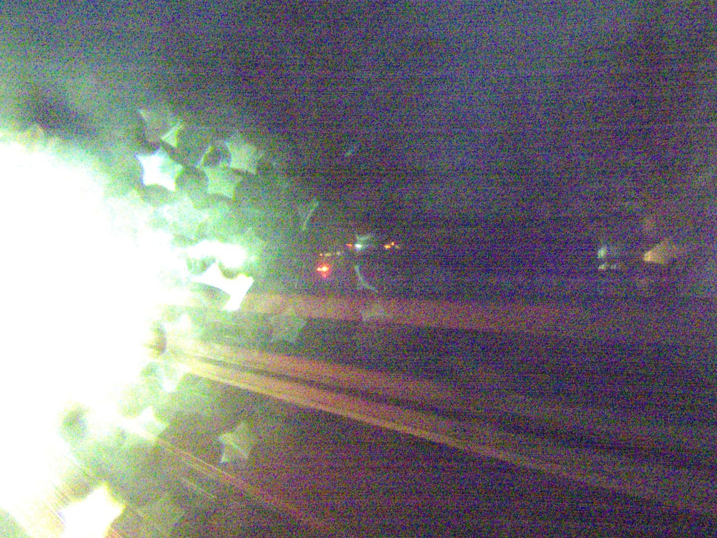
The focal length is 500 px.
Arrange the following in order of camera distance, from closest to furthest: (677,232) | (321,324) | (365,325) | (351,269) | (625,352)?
(625,352) < (365,325) < (321,324) < (677,232) < (351,269)

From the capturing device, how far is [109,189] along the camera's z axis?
129ft

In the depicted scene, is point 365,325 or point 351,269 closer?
point 365,325

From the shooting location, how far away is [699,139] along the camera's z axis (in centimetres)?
1744

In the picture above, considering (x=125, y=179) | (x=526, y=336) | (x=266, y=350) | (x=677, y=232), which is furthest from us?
(x=125, y=179)

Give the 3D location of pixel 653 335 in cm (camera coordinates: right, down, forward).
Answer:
(134, 29, 220)

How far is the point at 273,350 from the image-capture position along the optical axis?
46.6 feet

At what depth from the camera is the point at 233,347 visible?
43.6 ft

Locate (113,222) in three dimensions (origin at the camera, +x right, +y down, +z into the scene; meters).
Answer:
(-17.48, -3.25, 37.34)

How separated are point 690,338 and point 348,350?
559 inches

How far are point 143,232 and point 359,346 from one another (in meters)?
25.9

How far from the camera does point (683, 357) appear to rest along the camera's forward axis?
2152 millimetres

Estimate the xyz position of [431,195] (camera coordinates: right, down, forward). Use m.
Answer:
(2.17, -2.12, 14.83)

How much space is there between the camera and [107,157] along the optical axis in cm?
3253

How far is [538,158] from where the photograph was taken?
62.9ft

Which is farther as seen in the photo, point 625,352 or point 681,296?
point 681,296

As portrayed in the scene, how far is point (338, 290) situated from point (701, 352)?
231ft

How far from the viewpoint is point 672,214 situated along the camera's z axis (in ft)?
68.3

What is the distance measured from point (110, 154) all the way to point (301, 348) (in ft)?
77.6

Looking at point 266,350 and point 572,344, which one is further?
point 266,350

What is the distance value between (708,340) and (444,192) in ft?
36.3

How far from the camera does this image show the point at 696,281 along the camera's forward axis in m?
21.6

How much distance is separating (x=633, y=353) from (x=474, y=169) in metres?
19.9
